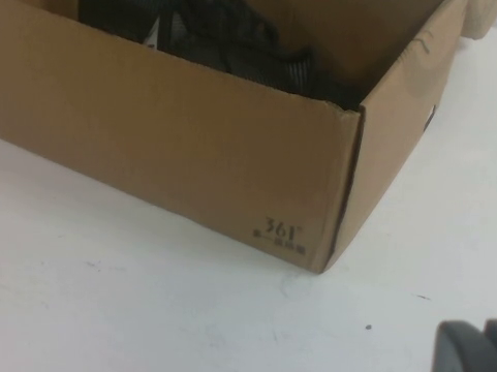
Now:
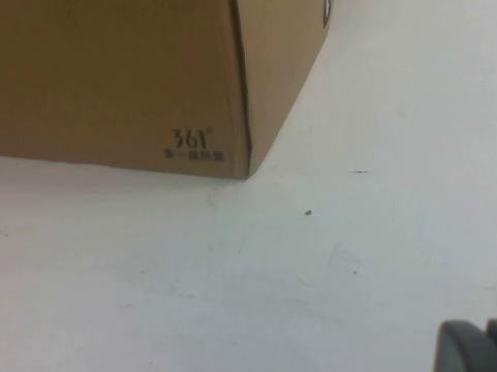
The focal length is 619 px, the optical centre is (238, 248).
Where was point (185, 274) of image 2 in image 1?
[250, 361]
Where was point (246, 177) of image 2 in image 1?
[320, 272]
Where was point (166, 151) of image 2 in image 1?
[255, 231]
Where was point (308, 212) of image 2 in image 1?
[368, 326]
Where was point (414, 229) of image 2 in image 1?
out of view
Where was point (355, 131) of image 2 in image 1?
[428, 252]
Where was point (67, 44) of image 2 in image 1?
[197, 122]
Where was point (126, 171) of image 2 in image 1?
[215, 235]
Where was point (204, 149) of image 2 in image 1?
[289, 240]
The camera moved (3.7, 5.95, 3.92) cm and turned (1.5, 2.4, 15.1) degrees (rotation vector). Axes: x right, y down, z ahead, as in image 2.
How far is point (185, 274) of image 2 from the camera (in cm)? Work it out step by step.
Match in image 1: (250, 361)
Lens distortion: small
With the camera's turn undone = (250, 361) rotated by (-1.5, -2.4, -15.1) degrees = (256, 374)
Disparity in y = 374 - 274 = 100 px
Pixels from centre = 374 - 248 = 126 px
Depth = (focal length · move down - pixels from centre · move ahead) / disparity = (619 · 5.95 - 126 · 3.92) / 100 = (3683.05 - 493.92) / 100 = 3189.13 / 100 = 31.9 cm
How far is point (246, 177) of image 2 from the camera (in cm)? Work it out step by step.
Match in image 1: (320, 272)
Lens distortion: small
With the camera's turn undone = (320, 272) rotated by (-1.5, -2.4, -15.1) degrees = (300, 269)
Disparity in y = 269 - 177 = 92 px
Pixels from centre = 269 - 248 = 21 px
Depth = (focal length · move down - pixels from centre · move ahead) / disparity = (619 · 5.95 - 21 · 3.92) / 92 = (3683.05 - 82.32) / 92 = 3600.73 / 92 = 39.1 cm
